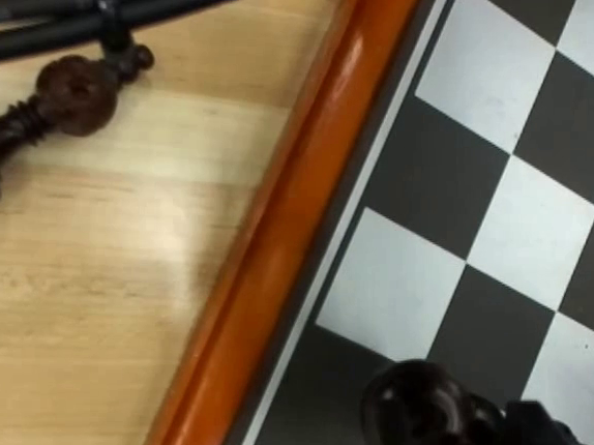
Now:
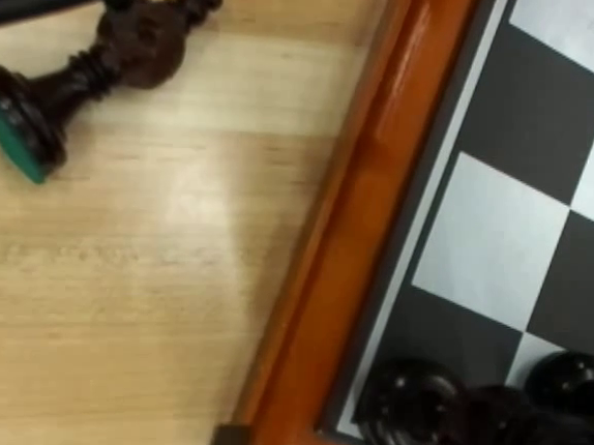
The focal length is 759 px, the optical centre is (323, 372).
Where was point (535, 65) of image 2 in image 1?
[437, 134]
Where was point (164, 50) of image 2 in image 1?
[96, 103]
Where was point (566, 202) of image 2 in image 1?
[463, 257]
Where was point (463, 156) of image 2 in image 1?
[367, 212]
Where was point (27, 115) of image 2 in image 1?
out of view
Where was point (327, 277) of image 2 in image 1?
[237, 314]
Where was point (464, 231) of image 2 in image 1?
[366, 278]
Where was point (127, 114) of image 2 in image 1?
[62, 157]
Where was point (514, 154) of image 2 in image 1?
[415, 212]
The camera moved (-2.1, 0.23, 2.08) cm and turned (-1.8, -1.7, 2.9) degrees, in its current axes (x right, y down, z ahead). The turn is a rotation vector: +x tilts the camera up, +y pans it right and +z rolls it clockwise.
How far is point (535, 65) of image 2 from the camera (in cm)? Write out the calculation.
Match in image 1: (437, 134)
Lens distortion: small
Corrected for the turn = (437, 134) rotated by (1.8, 1.7, -2.9) degrees = (448, 100)
Disparity in x = 448 - 535 = -87 px
Pixels from centre = 448 - 323 = 125 px
Depth = (focal length * move right - pixels from centre * move ahead) / disparity = (759 * (-2.1) - 125 * 2.08) / (-87) = (-1593.9 - 260) / (-87) = -1853.9 / (-87) = 21.3 cm
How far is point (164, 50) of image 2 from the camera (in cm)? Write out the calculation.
Match in image 1: (96, 103)
Lens distortion: small
Corrected for the turn = (96, 103) rotated by (1.8, 1.7, -2.9) degrees = (104, 90)
Disparity in x = 104 - 164 = -60 px
Pixels from centre = 104 - 323 = -219 px
Depth = (focal length * move right - pixels from centre * move ahead) / disparity = (759 * (-2.1) - (-219) * 2.08) / (-60) = (-1593.9 - (-455.52)) / (-60) = -1138.38 / (-60) = 19.0 cm
